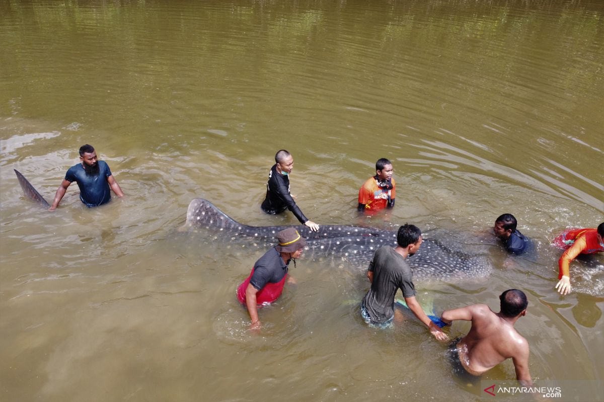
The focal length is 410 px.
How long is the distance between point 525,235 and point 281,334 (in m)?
4.73

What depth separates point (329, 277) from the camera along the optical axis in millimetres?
6148

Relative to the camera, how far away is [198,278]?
236 inches

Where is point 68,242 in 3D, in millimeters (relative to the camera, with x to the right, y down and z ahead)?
(-3717, 670, 6578)

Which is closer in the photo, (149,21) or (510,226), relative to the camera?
(510,226)

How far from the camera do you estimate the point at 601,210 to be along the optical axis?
7.69m

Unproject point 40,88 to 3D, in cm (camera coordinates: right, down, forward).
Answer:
(-798, -343, 1260)

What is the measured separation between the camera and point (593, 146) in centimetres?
979

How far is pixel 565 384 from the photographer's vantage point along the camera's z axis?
4.59 m

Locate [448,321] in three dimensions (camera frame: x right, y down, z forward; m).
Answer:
(1.65, 1.35, 4.63)

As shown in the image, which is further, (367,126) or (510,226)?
(367,126)

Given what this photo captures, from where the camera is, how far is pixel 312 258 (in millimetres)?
6328

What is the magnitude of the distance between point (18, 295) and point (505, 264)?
276 inches

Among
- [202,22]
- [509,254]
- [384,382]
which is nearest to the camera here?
[384,382]

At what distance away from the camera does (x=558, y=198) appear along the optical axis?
807 centimetres

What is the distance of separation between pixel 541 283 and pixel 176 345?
5189 millimetres

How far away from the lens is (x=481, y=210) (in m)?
7.86

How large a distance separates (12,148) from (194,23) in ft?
44.0

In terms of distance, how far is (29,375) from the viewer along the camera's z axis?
4410mm

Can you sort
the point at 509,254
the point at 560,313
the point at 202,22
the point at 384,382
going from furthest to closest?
the point at 202,22
the point at 509,254
the point at 560,313
the point at 384,382

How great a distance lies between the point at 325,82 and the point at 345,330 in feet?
33.1

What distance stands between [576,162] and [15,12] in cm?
2556

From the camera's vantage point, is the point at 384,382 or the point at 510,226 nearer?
the point at 384,382
